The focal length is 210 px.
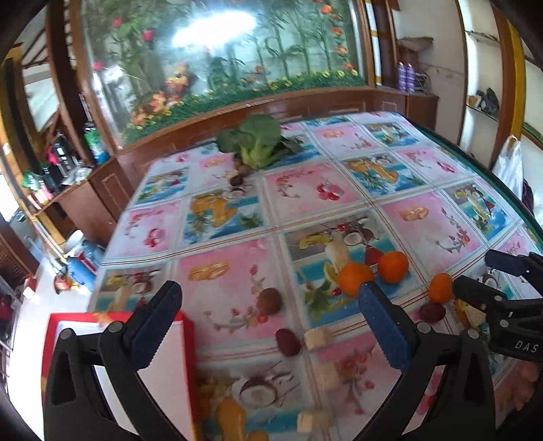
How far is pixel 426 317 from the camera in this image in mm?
142

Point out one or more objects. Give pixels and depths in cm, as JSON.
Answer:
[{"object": "bench", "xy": [339, 189], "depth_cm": 30.6}]

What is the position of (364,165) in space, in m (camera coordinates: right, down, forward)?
(0.176, -0.108, 0.347)

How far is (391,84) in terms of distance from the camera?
43.31 inches

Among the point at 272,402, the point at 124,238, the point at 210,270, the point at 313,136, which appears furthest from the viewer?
the point at 313,136

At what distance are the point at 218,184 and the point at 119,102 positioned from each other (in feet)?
3.914

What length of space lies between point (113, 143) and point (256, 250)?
1.357 m

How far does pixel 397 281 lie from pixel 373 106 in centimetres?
144.4

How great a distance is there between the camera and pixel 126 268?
25.9cm

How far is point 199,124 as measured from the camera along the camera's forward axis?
3.456 feet

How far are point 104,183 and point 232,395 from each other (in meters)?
1.426

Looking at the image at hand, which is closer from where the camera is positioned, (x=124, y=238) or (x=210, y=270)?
(x=210, y=270)

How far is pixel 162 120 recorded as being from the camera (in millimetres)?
1025

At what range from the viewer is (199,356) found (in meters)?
0.165

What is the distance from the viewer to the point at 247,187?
35.7 centimetres

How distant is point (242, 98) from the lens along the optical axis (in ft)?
3.511

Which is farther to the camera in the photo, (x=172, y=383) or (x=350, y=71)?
(x=350, y=71)

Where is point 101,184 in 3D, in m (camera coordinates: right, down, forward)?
(-1.082, -0.255, 1.004)
